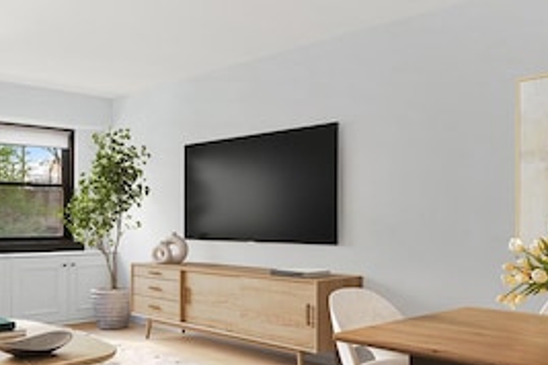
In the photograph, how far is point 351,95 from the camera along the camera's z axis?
466 cm

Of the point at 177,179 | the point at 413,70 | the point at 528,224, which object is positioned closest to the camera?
the point at 528,224

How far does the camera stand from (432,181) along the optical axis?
414 cm

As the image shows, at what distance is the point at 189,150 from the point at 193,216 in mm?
619

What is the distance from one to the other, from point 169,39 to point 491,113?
93.9 inches

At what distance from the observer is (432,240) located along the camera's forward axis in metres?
4.12

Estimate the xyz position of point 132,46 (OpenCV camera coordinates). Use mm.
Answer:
(-1098, -1042, 4959)

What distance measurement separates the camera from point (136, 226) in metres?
6.64

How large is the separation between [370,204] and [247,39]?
1554mm

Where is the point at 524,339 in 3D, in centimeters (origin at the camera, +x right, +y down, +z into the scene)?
(86, 55, 217)

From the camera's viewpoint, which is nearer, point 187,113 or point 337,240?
point 337,240

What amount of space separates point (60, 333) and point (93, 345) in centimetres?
20

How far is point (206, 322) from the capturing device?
16.8 feet

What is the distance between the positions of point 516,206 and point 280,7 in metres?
1.90

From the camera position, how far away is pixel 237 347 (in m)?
5.35

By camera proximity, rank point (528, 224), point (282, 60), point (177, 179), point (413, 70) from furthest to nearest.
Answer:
point (177, 179) → point (282, 60) → point (413, 70) → point (528, 224)

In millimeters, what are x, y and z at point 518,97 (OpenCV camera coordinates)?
(1408, -482, 3737)

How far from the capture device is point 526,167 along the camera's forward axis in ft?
12.0

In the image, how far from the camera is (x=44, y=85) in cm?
640

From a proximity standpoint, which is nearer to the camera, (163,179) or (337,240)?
(337,240)

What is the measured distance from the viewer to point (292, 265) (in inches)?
200

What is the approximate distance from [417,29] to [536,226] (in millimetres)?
1521

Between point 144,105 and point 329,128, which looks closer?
point 329,128
